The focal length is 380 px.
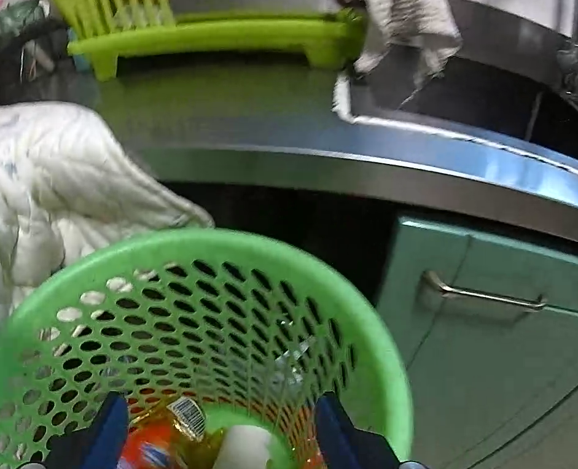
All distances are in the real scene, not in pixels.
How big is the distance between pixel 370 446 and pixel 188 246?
0.730 ft

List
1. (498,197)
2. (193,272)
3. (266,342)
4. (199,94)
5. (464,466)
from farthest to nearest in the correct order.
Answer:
(464,466)
(199,94)
(266,342)
(193,272)
(498,197)

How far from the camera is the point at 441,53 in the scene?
0.320 m

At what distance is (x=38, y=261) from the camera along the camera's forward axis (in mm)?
301

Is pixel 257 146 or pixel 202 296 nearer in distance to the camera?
pixel 257 146

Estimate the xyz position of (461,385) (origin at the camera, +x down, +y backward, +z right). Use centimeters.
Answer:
(16.8, -39.9, 21.7)

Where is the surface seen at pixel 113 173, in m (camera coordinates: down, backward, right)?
(-0.053, -0.276, -0.136)

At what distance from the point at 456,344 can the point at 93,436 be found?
0.365 metres

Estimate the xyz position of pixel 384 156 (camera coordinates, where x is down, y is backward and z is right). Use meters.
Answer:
(-0.056, -0.259, 0.068)

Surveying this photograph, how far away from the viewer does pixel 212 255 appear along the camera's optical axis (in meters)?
0.281

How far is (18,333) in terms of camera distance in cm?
20.7

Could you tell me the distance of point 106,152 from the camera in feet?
0.882

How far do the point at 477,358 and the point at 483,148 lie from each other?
0.221 m

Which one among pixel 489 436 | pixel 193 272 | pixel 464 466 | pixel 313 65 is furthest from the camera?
pixel 464 466

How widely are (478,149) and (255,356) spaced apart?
270mm

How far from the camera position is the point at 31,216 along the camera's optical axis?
27.5 cm

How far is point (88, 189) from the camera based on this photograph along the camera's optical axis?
28.6cm

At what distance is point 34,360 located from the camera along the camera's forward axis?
0.219 meters

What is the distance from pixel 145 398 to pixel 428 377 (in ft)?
1.031

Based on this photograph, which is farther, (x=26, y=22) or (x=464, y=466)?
(x=464, y=466)

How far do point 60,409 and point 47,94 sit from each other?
439 mm

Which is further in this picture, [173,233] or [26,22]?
[26,22]

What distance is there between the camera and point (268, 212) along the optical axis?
314 millimetres
